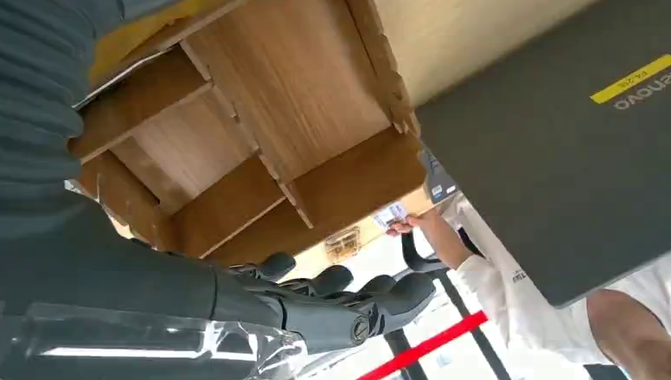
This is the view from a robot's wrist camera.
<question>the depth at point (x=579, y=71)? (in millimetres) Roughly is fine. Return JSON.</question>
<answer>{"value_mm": 364}</answer>
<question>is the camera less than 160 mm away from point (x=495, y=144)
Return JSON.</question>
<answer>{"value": false}</answer>
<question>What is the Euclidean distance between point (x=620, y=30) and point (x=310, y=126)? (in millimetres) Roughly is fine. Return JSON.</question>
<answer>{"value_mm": 331}</answer>
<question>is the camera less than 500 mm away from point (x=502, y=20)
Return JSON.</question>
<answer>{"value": true}</answer>
